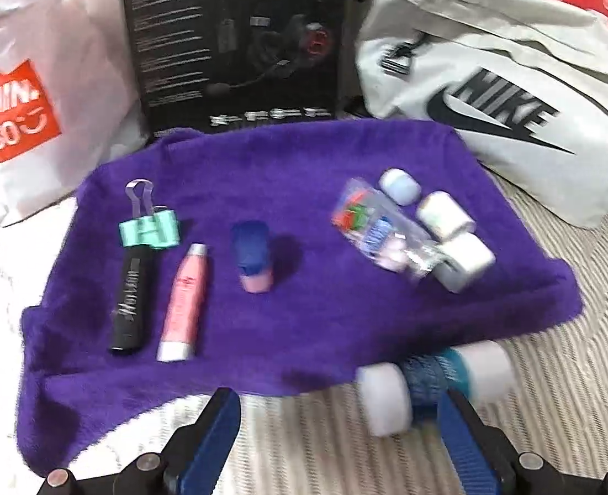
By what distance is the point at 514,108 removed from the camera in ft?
0.795

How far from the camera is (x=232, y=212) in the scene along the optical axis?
0.261 meters

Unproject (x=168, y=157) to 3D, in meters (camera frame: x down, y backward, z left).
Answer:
(-0.082, -0.275, 0.118)

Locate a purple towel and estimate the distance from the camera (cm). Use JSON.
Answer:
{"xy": [289, 154], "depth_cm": 29.5}

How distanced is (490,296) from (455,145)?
5.82 inches

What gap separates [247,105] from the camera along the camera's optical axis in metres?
0.337

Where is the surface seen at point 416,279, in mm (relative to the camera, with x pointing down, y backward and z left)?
(20, -215, -74)

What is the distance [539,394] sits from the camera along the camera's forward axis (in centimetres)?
15.9

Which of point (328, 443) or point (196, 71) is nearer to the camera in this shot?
point (328, 443)

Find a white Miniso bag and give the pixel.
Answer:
(19, 104)

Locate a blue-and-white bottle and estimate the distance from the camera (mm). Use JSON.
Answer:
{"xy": [433, 384], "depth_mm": 139}

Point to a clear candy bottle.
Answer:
(380, 240)

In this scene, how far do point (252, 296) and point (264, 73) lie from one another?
23.2cm

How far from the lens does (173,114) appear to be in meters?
0.327

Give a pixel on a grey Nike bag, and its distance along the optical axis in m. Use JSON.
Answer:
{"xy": [521, 110], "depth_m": 0.239}

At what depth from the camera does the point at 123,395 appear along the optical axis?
14.8cm

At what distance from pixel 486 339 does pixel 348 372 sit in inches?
3.39

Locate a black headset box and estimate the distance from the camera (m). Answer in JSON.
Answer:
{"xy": [234, 27], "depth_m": 0.269}

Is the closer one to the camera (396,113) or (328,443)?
(328,443)

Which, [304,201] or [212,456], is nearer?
[212,456]

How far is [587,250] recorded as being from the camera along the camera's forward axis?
243 mm

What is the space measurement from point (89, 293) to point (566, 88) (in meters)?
0.413

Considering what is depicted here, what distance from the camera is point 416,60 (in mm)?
288
